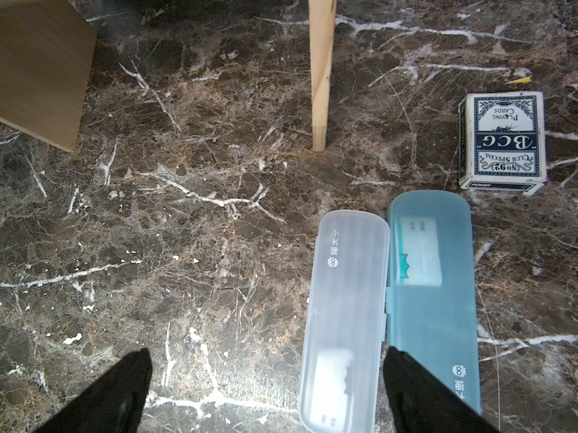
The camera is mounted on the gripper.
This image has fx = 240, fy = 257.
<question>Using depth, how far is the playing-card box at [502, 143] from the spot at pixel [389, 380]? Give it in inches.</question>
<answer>11.1 inches</answer>
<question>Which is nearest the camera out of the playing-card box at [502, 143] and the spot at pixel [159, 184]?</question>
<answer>the playing-card box at [502, 143]</answer>
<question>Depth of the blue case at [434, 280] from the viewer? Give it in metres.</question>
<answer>0.259 metres</answer>
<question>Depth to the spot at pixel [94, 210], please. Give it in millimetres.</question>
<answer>332 millimetres</answer>
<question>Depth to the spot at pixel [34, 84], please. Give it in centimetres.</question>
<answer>29.5 centimetres</answer>
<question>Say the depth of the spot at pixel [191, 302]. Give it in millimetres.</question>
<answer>294 millimetres</answer>
